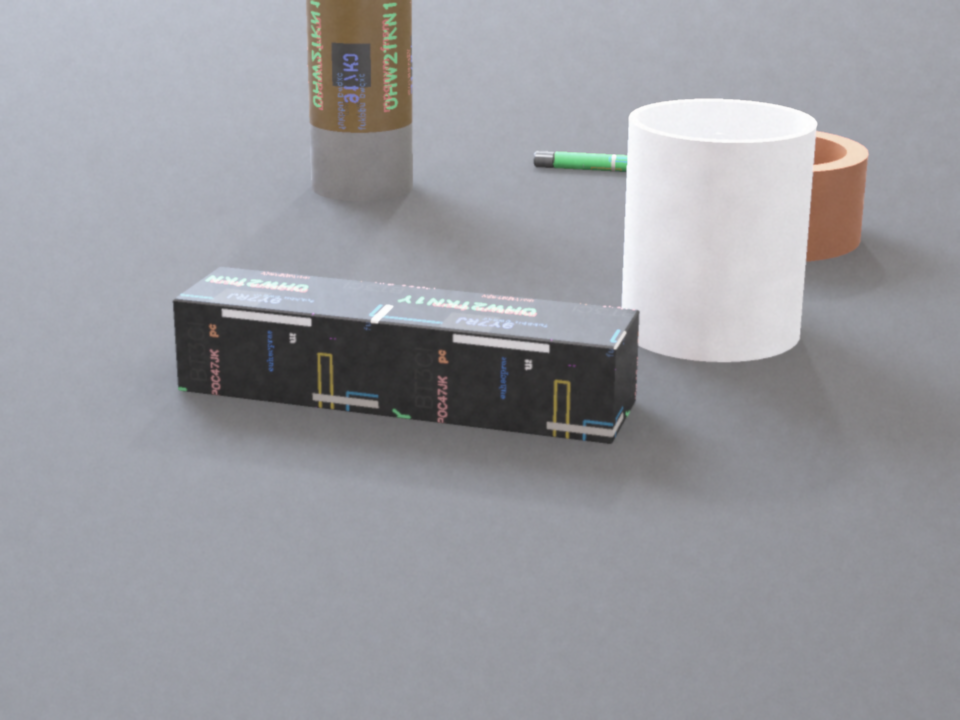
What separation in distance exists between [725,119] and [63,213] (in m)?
0.39

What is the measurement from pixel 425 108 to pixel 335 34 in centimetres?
25.9

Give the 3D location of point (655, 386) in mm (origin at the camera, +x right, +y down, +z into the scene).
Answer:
(74, 11, 723)

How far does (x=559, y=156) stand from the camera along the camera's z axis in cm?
105.2

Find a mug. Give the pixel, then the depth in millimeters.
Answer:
(717, 227), 729 millimeters

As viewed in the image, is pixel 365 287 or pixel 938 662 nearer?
pixel 938 662

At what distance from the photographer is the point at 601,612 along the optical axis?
0.54m

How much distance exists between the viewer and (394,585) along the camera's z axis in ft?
1.84

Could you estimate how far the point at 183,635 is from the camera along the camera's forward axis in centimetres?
52.9

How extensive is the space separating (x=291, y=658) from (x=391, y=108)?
0.51 m

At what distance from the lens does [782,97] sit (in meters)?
1.25

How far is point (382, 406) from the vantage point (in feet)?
2.26

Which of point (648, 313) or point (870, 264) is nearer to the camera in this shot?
point (648, 313)

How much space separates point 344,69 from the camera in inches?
37.77

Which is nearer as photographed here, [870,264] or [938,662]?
[938,662]

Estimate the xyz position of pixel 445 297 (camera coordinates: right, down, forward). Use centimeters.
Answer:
(-1.4, -2.6, 70.4)

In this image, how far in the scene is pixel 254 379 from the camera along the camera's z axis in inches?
27.63
